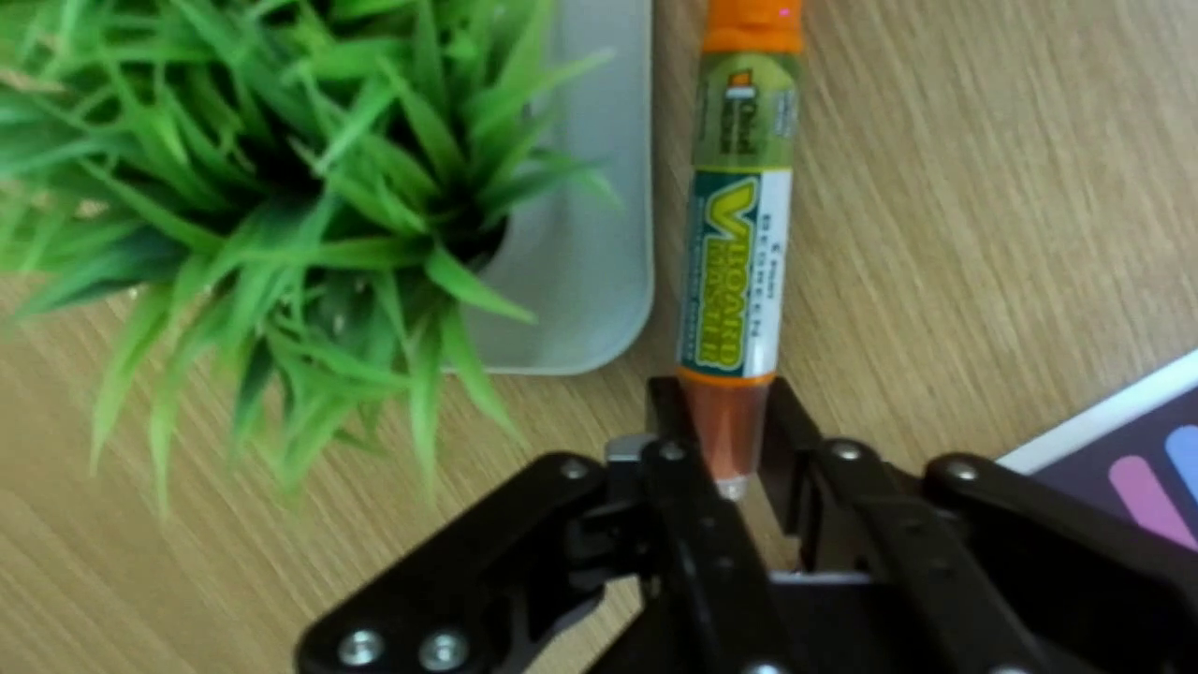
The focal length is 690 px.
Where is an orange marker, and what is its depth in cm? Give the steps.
Pixel: (746, 123)
Endpoints: (688, 243), (784, 250)
Apparent size = sqrt((784 - 688)^2 + (250 - 243)^2) = 96 px
True size: about 2.0 cm
Distance from the camera = focal length * true size / apparent size = 690 * 2.0 / 96 = 14.4 cm
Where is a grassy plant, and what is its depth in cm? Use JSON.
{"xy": [276, 244], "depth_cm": 10.5}
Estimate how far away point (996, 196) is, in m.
0.153
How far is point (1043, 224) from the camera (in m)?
0.154
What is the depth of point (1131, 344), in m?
0.159
